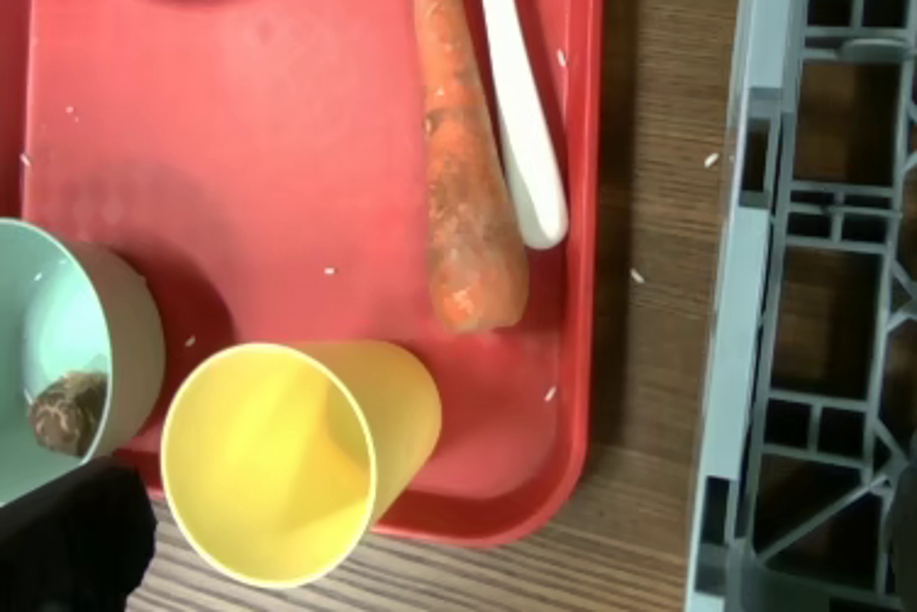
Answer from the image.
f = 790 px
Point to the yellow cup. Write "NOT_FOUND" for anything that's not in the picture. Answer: (284, 464)
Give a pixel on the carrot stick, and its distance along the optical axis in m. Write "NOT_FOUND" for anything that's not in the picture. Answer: (469, 167), 0.283 m
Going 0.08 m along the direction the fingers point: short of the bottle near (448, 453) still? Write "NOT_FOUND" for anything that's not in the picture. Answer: NOT_FOUND
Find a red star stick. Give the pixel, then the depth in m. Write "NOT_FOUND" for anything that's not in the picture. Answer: NOT_FOUND
